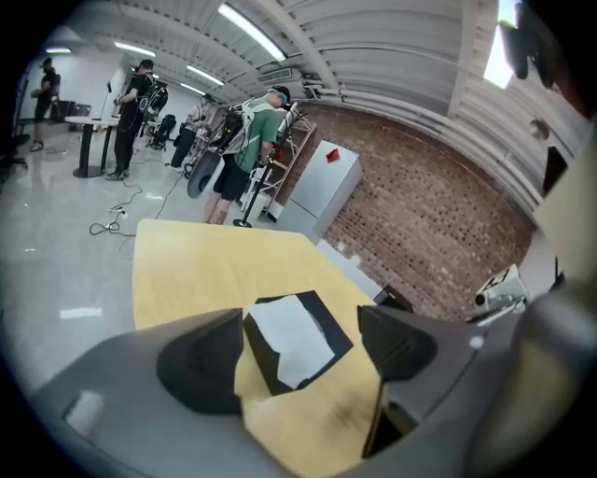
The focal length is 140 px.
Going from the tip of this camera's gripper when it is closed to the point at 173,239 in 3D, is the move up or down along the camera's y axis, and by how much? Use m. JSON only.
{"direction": "up", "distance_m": 0.053}

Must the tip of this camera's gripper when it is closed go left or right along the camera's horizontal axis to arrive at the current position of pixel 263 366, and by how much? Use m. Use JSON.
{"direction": "left", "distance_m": 0.056}

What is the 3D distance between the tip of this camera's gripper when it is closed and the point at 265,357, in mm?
104

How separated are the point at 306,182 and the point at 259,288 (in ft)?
5.114

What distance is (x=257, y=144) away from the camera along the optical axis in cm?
101.2

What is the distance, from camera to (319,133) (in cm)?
215.5

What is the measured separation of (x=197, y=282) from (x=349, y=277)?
6.708 feet

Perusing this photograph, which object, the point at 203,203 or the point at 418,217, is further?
the point at 203,203

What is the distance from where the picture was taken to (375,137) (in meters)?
1.678

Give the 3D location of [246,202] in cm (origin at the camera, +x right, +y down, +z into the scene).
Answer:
(-90.9, -61.2, 219.5)

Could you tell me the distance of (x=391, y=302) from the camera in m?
1.282

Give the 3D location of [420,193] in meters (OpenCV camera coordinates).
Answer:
(1.509, -0.580, 1.437)

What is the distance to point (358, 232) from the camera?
189.9 centimetres

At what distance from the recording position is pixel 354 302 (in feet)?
1.386

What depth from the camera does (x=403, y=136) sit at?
146.5 cm

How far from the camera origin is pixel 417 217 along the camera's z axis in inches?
58.07

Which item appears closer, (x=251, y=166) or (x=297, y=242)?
(x=297, y=242)

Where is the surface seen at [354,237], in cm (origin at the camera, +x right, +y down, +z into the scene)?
(75.6, -2.2, 192.9)

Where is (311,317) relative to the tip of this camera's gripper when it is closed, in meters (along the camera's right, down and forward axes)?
(0.005, 0.057, 0.071)

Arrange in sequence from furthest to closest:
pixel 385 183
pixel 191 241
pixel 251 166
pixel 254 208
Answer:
1. pixel 254 208
2. pixel 385 183
3. pixel 251 166
4. pixel 191 241

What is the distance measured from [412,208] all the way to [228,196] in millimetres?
2100

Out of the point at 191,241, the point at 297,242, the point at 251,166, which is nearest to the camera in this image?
the point at 191,241

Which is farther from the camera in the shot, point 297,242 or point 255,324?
point 297,242

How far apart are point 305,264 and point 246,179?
3.444 feet

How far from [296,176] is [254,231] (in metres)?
2.247

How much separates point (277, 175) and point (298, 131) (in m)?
0.986

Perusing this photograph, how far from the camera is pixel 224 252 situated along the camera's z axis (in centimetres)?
29.2
